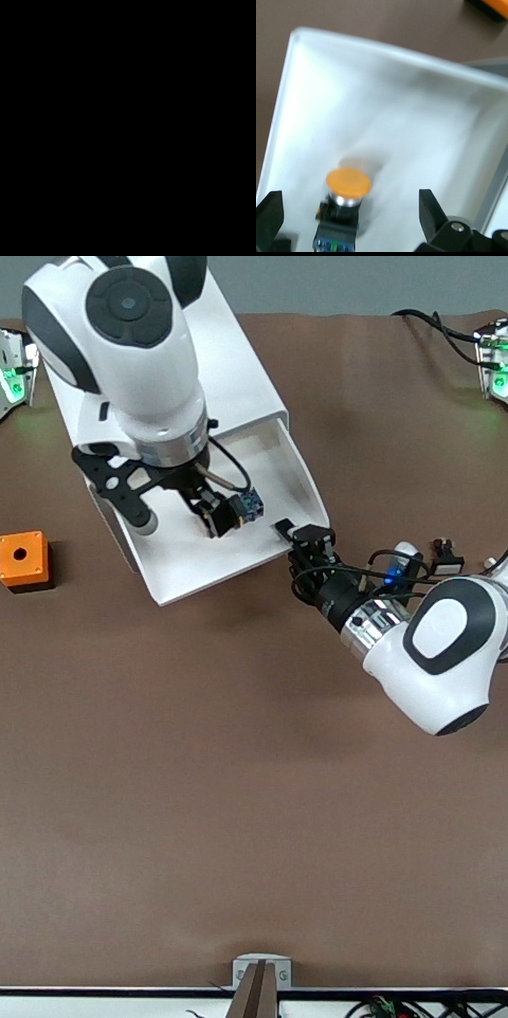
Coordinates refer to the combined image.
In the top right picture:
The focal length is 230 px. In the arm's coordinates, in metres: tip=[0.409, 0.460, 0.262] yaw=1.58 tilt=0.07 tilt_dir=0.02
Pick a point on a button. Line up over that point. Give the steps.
Button: at (345, 189)
Spot straight below the gripper: (354, 158)
Gap right in the picture ~ -0.007 m
Gap up in the picture ~ -0.019 m
Picture right, in the arm's axes = (cos(yaw), sin(yaw)) = (cos(1.58), sin(1.58)) = (-0.009, 1.000)
Picture up, in the arm's axes = (-sin(yaw), cos(yaw)) = (-1.000, -0.009)
Move = gap right * picture right + gap up * picture up = -0.007 * (-0.009, 1.000) + (-0.019) * (-1.000, -0.009) = (0.019, -0.007) m
Target = tip + move = (0.409, 0.460) + (0.019, -0.007) = (0.428, 0.453) m
Length of the move = sqrt(0.019**2 + (-0.007)**2) = 0.02025 m
Lined up before the move (within 0.02 m)? 0.02025 >= 0.02, so no
